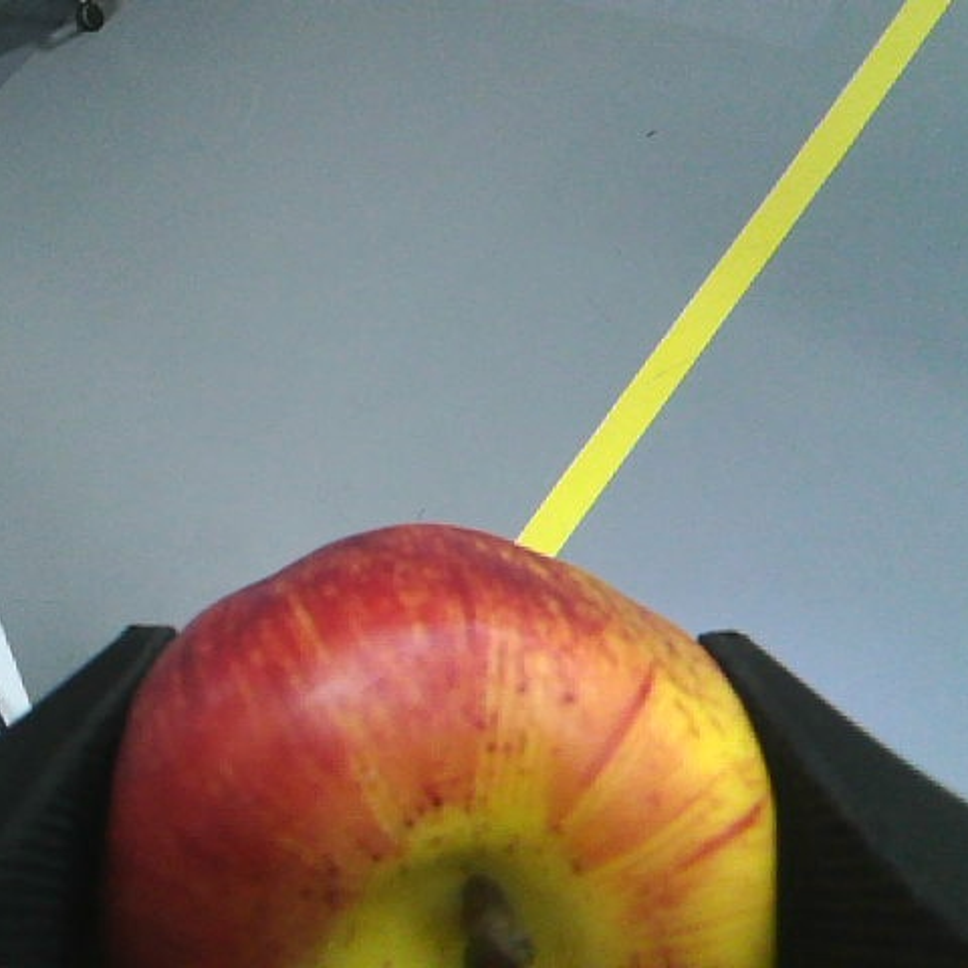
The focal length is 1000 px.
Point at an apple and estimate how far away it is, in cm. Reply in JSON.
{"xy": [424, 751], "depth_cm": 9.0}
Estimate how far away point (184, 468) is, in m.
1.50
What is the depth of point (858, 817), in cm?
8.0
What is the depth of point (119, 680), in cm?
10.3
